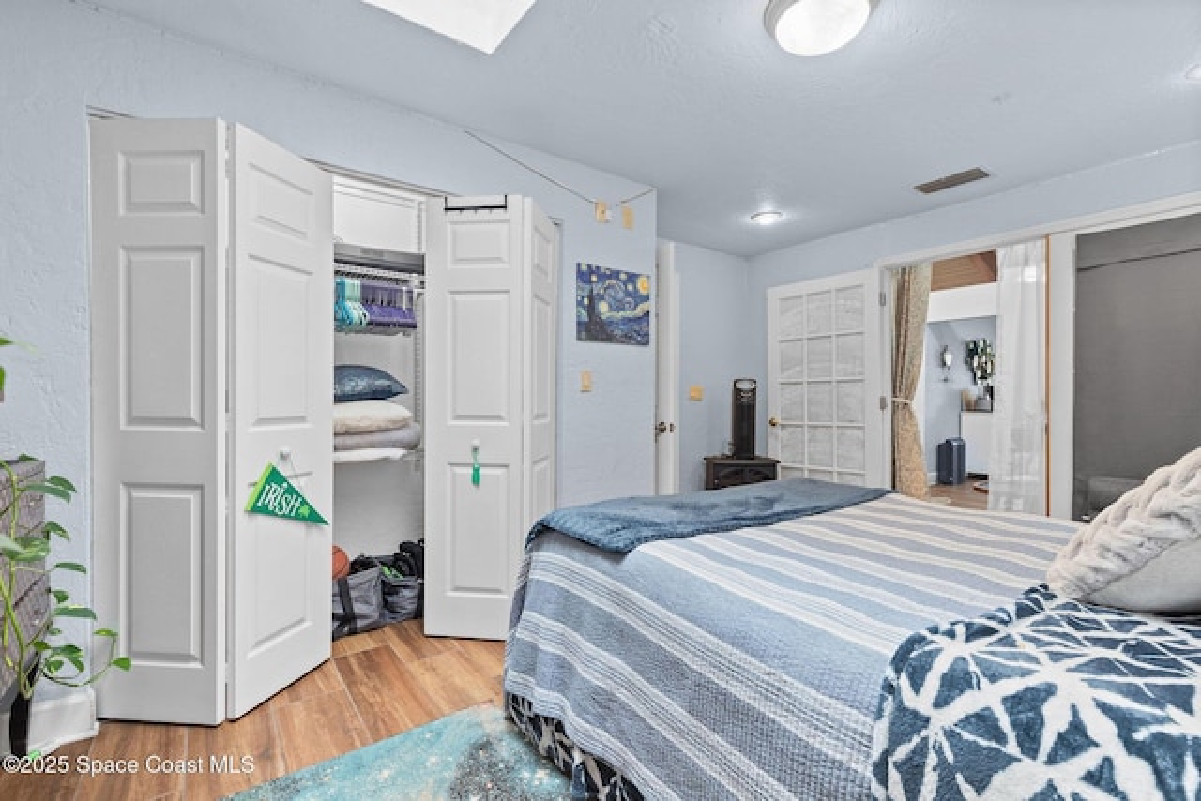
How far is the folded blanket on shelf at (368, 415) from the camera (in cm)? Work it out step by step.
Edge pixels: (333, 420), (413, 414)
True size ≈ 37.2 cm
Size in pixels = √((413 - 333)² + (420 - 414)²) = 80 px
Focal length ≈ 540 px
Distance from the camera = focal length · true size / size in pixels = 540 · 37.2 / 80 = 251.1 cm
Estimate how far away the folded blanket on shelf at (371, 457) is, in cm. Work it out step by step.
Edge pixels: (333, 458), (409, 452)
True size ≈ 34.8 cm
Size in pixels = √((409 - 333)² + (458 - 452)²) = 76 px
Distance from the camera = focal length · true size / size in pixels = 540 · 34.8 / 76 = 247.3 cm
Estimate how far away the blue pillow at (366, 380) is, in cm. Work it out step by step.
Edge pixels: (333, 389), (407, 389)
True size ≈ 35.5 cm
Size in pixels = 407 - 333 = 74 px
Distance from the camera = focal length · true size / size in pixels = 540 · 35.5 / 74 = 259.1 cm
